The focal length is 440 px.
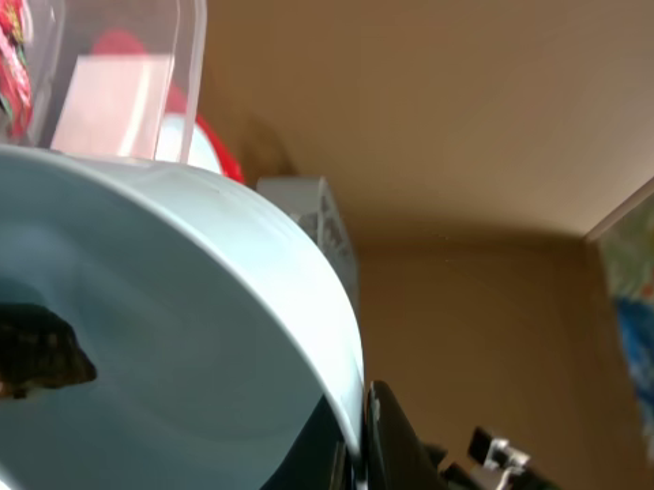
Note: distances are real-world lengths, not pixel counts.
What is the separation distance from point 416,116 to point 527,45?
0.615ft

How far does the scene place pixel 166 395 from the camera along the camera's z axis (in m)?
0.14

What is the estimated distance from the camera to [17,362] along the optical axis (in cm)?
11.8

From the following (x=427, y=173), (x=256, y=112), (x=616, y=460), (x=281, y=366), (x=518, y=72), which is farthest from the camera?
(x=616, y=460)

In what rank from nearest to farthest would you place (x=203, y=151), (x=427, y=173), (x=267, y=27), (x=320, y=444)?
(x=320, y=444)
(x=203, y=151)
(x=267, y=27)
(x=427, y=173)

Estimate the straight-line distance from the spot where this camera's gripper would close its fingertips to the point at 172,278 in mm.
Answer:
62

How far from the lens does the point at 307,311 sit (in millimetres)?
80

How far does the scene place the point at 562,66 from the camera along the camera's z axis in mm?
555

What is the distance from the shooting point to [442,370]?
1075 mm

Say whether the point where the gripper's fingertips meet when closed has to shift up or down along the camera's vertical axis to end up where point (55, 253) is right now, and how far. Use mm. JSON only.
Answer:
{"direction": "up", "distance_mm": 32}

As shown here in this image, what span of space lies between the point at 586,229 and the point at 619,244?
0.12m

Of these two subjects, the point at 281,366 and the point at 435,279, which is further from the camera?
the point at 435,279

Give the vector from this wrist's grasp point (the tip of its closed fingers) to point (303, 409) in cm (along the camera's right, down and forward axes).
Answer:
(-1.3, 1.3, 3.2)

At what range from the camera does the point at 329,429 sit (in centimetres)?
7.0

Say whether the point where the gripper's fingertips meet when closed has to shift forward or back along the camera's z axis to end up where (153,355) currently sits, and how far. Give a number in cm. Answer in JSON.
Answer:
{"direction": "forward", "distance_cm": 4.3}

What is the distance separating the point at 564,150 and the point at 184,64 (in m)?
0.69

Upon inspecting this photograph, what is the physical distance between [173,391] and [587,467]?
112.1 centimetres

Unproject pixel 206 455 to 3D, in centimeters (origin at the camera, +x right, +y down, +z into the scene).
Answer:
(-3.7, 6.5, 13.9)

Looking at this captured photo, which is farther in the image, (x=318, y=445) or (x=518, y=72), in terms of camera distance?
(x=518, y=72)

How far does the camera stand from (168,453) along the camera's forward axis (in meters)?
0.14

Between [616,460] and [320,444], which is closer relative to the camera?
[320,444]

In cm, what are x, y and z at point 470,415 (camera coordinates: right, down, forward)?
(34.4, 40.9, 102.8)

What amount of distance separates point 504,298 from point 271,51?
0.85m

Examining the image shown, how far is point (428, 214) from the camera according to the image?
0.98 m

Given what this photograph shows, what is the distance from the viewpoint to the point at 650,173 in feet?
2.65

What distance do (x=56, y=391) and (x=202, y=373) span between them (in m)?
0.04

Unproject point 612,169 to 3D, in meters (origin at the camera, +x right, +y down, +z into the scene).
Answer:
(0.542, -0.144, 0.794)
